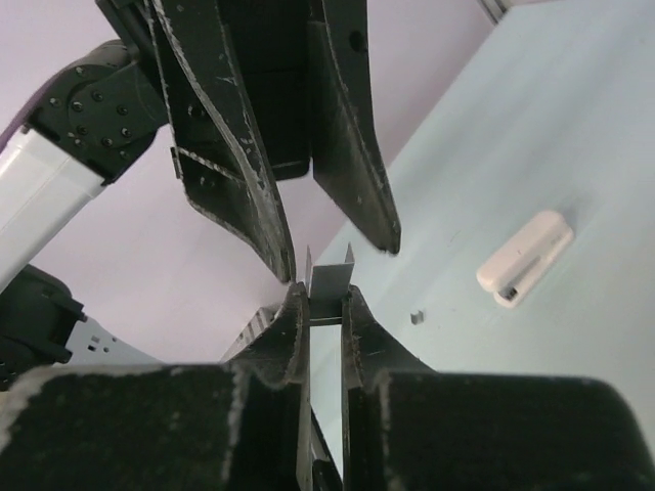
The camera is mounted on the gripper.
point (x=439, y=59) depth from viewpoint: 72.2 cm
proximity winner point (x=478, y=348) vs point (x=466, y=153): point (x=478, y=348)
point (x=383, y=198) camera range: 14.2 cm
